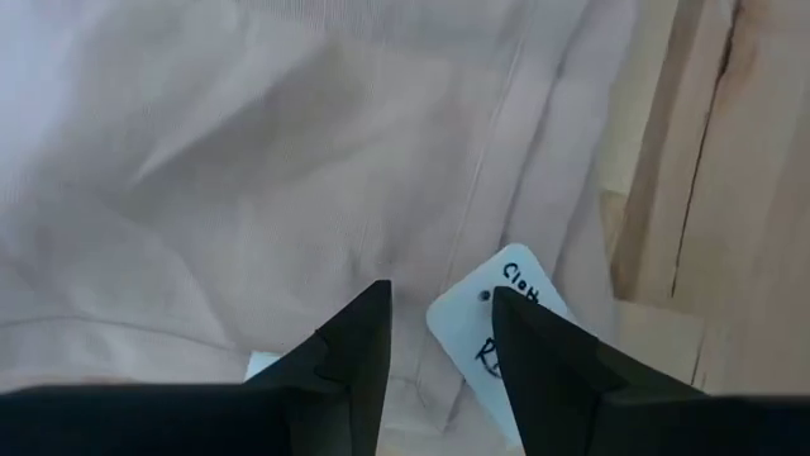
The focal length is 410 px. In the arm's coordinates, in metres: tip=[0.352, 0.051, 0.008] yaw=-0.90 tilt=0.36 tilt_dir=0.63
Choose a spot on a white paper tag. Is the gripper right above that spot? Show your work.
White paper tag: pixel (463, 318)
Spot straight below the gripper: (440, 290)
Offset right in the picture ≈ 0.007 m
Offset up in the picture ≈ -0.008 m
Picture right, in the arm's axes = (cos(yaw), sin(yaw)) = (cos(-0.90), sin(-0.90)) = (0.622, -0.783)
Picture up, in the arm's axes = (-sin(yaw), cos(yaw)) = (0.783, 0.622)
Move = offset right × picture right + offset up × picture up = 0.007 × (0.622, -0.783) + (-0.008) × (0.783, 0.622) = (-0.002, -0.010) m
Goal = tip + move = (0.352, 0.051) + (-0.002, -0.010) = (0.350, 0.041) m
Distance to move = √((-0.002)² + (-0.010)²) = 0.010 m
Lined up (within 0.02 m)? 0.010 < 0.02, so yes
